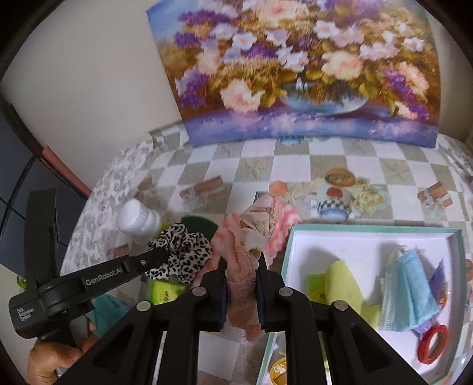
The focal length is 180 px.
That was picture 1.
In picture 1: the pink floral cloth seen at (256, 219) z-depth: 12.1 cm.
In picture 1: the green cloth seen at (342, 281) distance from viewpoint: 15.5 cm.
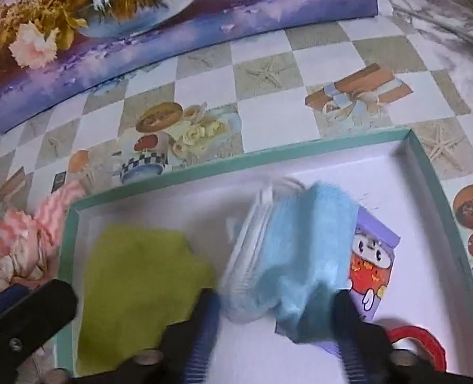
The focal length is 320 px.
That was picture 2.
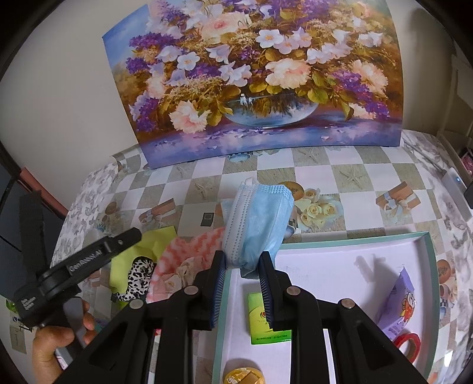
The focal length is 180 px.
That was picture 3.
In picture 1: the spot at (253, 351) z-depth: 17.5 cm.
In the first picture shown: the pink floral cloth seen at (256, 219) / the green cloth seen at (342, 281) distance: 12.2 cm.
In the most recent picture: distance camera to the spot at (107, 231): 35.4 cm.
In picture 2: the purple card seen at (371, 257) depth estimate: 17.0 cm.
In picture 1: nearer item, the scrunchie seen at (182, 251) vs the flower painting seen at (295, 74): The scrunchie.
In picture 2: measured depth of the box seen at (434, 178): 19.0 cm.
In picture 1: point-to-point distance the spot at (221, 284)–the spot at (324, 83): 33.8 cm.
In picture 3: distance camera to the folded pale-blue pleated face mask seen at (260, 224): 12.1 cm.
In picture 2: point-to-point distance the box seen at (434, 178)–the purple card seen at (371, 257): 7.7 cm.
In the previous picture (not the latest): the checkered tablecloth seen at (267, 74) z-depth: 31.2 cm.
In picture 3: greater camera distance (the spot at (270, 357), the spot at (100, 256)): The spot at (270, 357).
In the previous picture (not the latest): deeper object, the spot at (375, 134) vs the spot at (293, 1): The spot at (293, 1).
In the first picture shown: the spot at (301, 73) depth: 23.9 cm.
